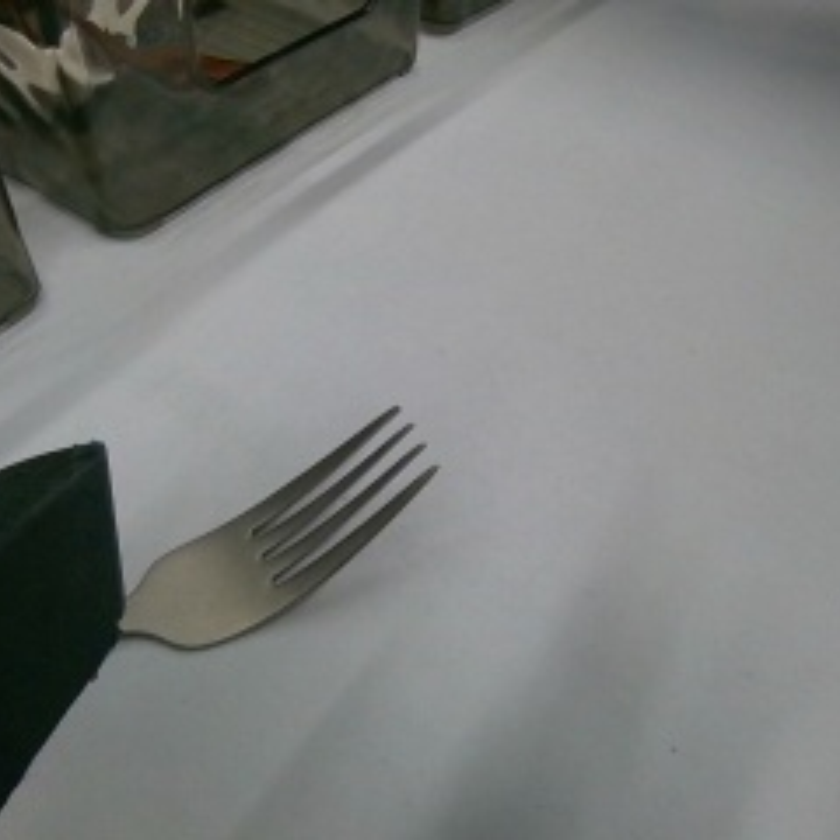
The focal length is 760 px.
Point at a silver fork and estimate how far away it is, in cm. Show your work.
Location: (232, 579)
Edge pixels: (142, 636), (404, 467)
Span in the image = sqrt((404 - 142)**2 + (636 - 467)**2) = 312 px
Real span ~ 6.3 cm
Distance = focal length * real span / span in the image = 760 * 6.3 / 312 = 15.3 cm
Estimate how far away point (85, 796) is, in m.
0.123
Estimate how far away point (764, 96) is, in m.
0.309
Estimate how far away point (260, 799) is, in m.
0.125
